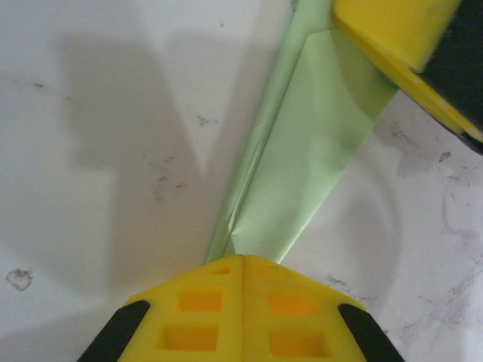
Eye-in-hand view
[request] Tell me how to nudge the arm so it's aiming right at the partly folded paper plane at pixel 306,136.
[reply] 22 millimeters to the right, 34 millimeters up
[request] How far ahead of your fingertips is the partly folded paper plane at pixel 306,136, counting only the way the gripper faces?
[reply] 32 millimeters
